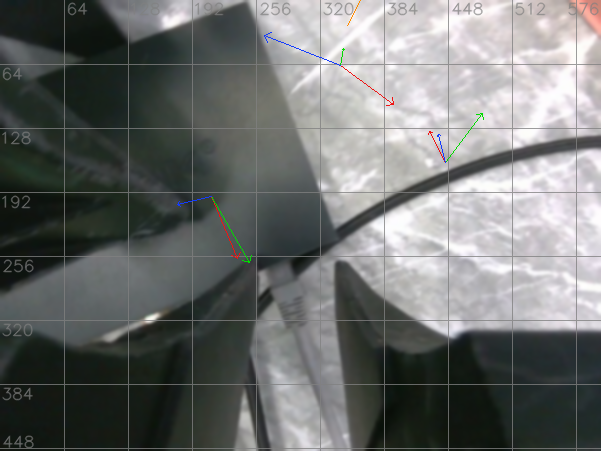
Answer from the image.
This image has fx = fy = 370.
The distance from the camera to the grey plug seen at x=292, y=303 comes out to 15.9 centimetres.
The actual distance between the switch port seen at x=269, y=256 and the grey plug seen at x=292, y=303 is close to 2.4 centimetres.
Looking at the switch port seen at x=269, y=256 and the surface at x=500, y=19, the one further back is the surface at x=500, y=19.
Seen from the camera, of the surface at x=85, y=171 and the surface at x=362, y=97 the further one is the surface at x=362, y=97.
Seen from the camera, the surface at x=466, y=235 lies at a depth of 18.8 centimetres.
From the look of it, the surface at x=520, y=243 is 19.3 centimetres from the camera.
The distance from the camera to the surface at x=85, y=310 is 14.7 centimetres.
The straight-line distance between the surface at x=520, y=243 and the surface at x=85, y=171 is 19.7 centimetres.
